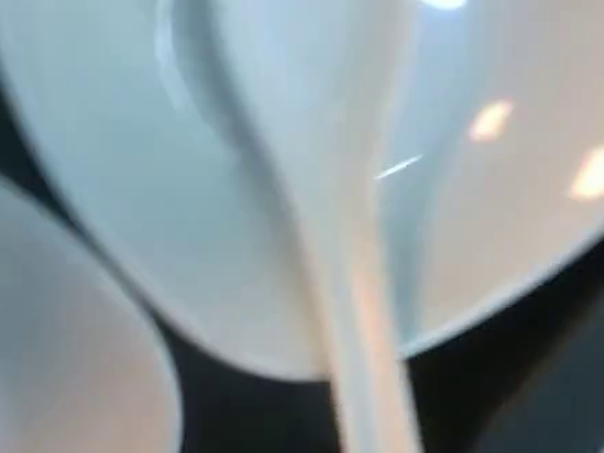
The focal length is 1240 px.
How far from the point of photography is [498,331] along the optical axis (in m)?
0.29

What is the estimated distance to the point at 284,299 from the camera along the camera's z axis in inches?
11.07

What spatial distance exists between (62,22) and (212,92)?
35mm

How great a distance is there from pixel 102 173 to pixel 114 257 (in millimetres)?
19

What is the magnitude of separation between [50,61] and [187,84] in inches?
1.17

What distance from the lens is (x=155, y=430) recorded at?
0.28 m

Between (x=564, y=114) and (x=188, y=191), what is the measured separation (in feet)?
0.28

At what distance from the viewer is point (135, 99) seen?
0.26 metres

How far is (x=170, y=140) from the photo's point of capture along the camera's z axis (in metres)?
0.27

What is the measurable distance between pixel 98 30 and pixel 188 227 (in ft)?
0.15

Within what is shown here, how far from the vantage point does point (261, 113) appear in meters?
0.27

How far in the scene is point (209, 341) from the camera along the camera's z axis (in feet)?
0.91

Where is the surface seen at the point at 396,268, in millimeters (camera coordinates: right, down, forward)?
(21, 9, 278)

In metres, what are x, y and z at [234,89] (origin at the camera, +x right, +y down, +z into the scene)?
(-0.015, -0.030, 0.270)

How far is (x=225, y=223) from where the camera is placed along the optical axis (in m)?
0.28

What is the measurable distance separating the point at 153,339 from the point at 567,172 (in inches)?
3.88

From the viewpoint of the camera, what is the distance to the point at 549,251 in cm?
27.9

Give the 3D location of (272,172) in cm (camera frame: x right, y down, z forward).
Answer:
(-0.7, -1.2, 27.7)
